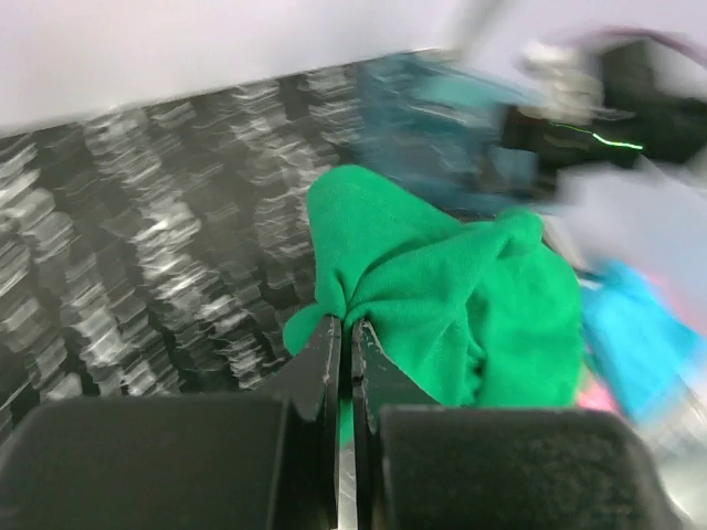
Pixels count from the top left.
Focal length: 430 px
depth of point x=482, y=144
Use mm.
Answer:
793
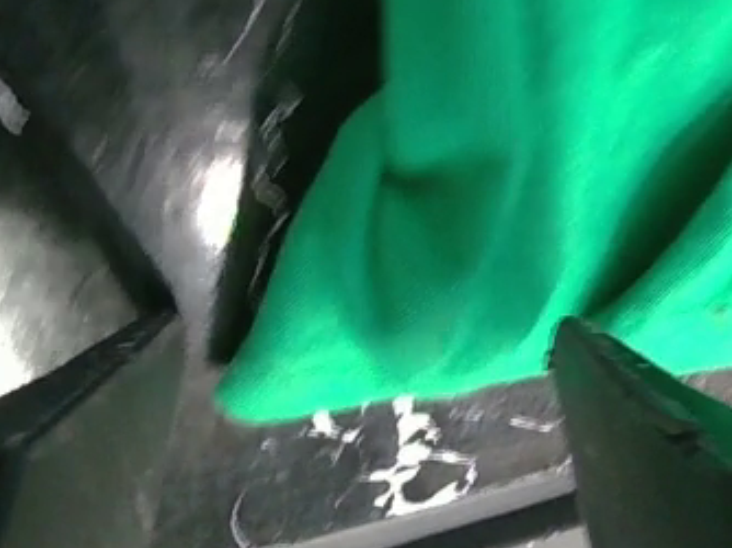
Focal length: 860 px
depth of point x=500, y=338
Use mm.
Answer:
143
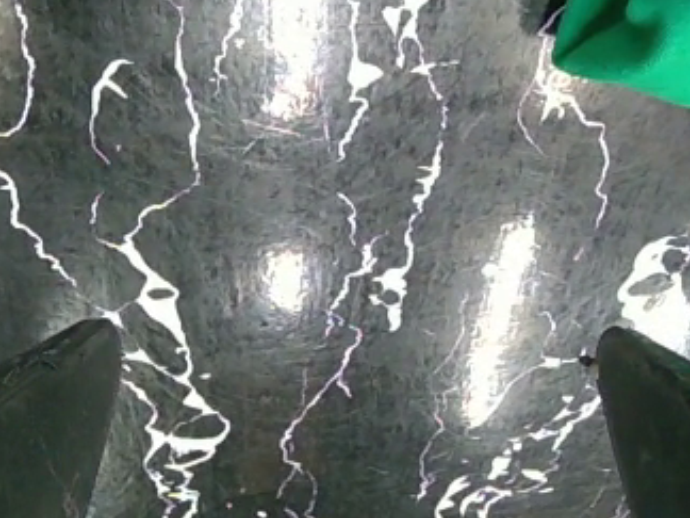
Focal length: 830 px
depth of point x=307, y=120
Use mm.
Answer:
201
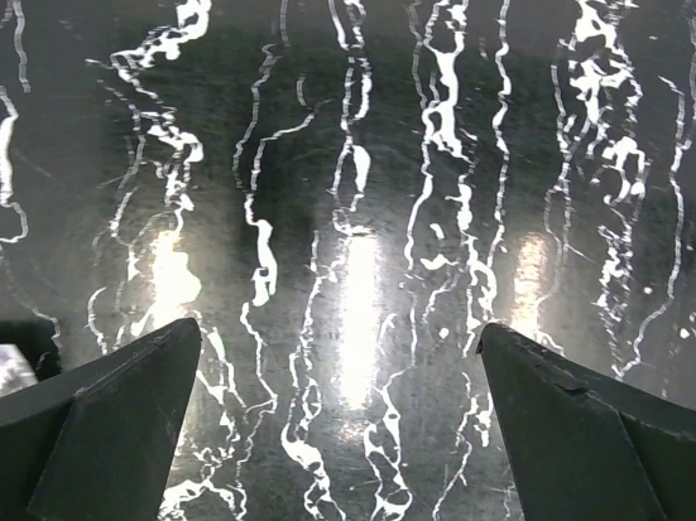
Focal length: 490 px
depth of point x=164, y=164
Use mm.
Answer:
281
